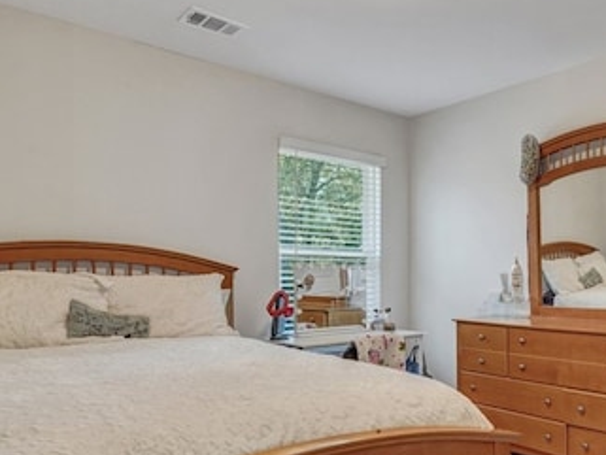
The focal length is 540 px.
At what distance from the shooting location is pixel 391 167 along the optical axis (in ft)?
14.1

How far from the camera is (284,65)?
3.54 m

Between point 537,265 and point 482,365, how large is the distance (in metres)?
0.76

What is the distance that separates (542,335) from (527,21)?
5.39 feet

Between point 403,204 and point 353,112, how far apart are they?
32.0 inches

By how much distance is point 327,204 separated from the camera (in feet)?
13.2

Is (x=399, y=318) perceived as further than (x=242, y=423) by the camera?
Yes

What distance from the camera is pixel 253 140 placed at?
12.3ft

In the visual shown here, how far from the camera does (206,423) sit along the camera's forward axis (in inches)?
47.8

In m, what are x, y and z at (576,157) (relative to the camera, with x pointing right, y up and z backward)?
(1.67, 0.44, -3.06)

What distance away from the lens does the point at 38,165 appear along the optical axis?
3.13 meters

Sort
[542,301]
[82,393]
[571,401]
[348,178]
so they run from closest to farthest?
[82,393] < [571,401] < [542,301] < [348,178]

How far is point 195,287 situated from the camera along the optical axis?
9.76 feet

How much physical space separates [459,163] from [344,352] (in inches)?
64.7

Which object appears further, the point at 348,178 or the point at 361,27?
the point at 348,178

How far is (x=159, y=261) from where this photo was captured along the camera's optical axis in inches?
131

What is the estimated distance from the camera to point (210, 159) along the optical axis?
3594mm

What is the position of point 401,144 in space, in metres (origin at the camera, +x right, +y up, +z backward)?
(0.82, 0.67, -4.38)

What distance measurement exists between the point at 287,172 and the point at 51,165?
138 cm

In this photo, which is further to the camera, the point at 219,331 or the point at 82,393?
the point at 219,331

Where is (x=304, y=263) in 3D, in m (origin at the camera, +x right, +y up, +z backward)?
(0.04, -0.26, -3.85)

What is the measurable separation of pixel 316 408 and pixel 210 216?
7.78 feet

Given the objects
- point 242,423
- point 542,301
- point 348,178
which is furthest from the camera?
point 348,178
